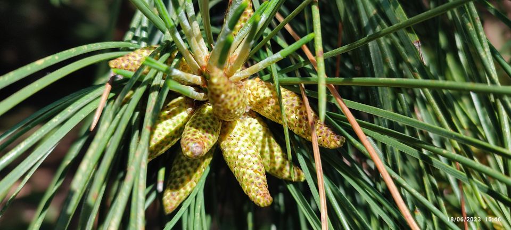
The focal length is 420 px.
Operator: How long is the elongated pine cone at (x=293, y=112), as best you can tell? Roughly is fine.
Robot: Roughly 0.03 m.
